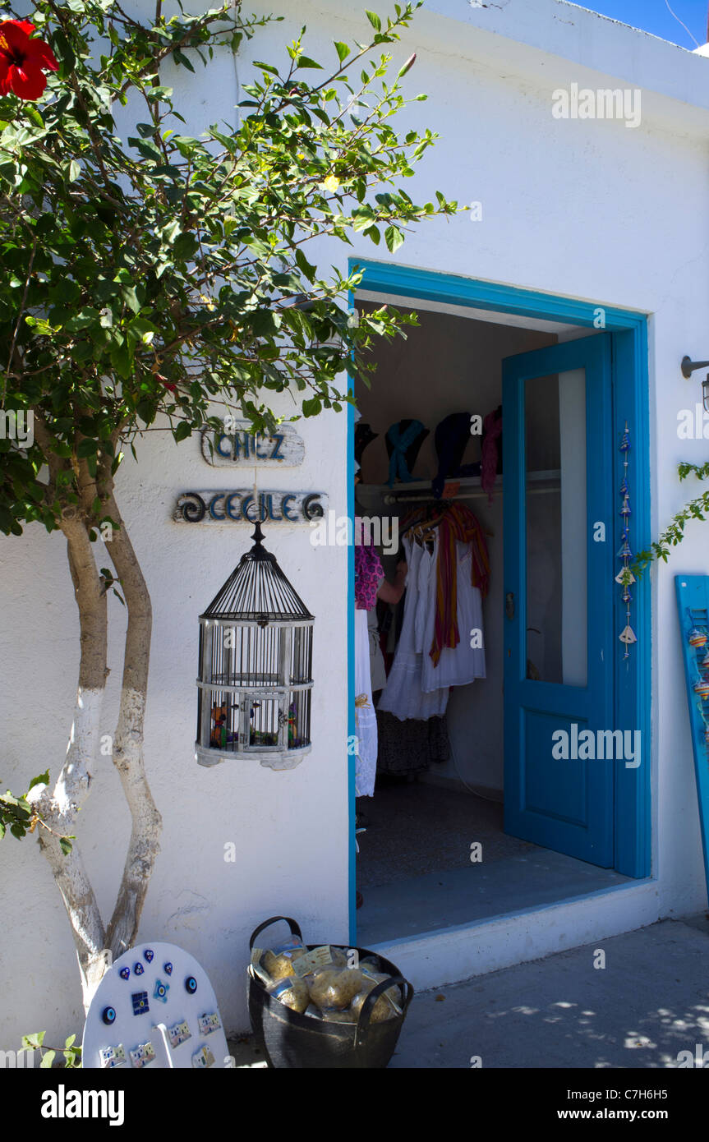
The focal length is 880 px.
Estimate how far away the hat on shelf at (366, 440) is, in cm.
599.6
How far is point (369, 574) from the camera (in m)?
3.854
